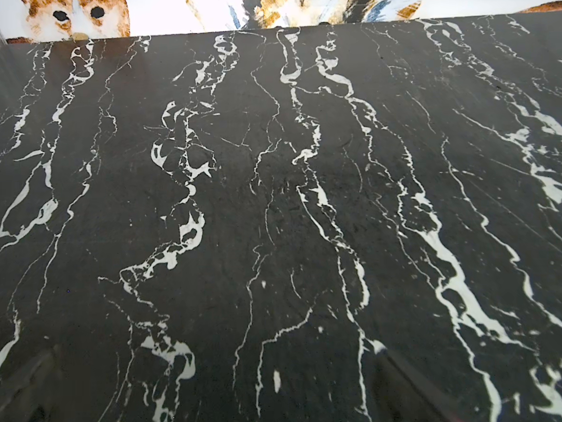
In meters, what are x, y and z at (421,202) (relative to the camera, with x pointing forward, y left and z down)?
(0.228, -0.087, -0.006)

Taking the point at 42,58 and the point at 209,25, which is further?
the point at 209,25

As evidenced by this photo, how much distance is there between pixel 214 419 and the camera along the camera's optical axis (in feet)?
0.48

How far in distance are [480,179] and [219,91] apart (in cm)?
20.7

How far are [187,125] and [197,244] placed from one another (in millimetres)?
107

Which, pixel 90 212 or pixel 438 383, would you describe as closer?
pixel 438 383

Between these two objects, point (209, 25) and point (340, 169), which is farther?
point (209, 25)

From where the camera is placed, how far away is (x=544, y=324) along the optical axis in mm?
191

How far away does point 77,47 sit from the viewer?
0.31 meters

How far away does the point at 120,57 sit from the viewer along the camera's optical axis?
0.993 ft

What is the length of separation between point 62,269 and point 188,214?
0.08m

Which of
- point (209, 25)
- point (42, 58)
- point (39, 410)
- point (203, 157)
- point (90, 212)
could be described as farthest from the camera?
point (209, 25)

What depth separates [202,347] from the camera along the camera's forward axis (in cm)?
16.0

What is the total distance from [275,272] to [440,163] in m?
0.14

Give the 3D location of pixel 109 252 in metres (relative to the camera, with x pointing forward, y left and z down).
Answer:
(0.181, 0.105, 0.024)

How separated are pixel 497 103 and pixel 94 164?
32.8 centimetres

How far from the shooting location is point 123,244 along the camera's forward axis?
7.26 inches

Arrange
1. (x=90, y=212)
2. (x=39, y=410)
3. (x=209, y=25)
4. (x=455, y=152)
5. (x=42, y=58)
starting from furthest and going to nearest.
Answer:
(x=209, y=25)
(x=42, y=58)
(x=455, y=152)
(x=90, y=212)
(x=39, y=410)

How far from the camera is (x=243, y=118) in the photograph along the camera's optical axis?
0.859ft

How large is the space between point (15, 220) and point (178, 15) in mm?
294

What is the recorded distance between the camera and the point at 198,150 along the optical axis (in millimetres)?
236

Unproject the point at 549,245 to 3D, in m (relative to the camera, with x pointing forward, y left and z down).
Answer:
(0.220, -0.149, 0.017)

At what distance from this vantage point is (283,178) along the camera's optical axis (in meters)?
0.23
